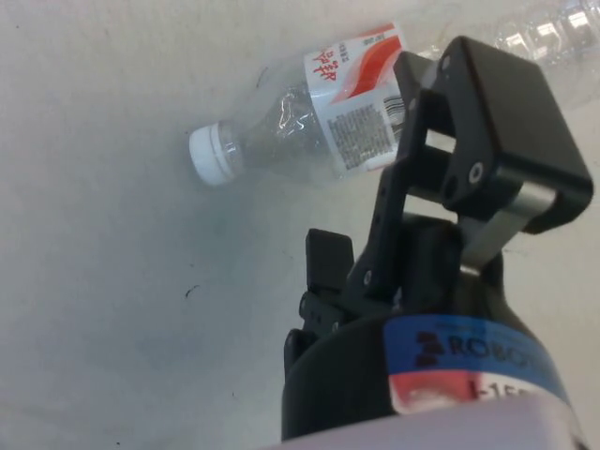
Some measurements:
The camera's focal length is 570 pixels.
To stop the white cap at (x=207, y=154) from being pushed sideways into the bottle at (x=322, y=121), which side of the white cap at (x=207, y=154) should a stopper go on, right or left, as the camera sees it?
right
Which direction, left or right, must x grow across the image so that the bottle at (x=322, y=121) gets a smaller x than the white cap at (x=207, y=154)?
left
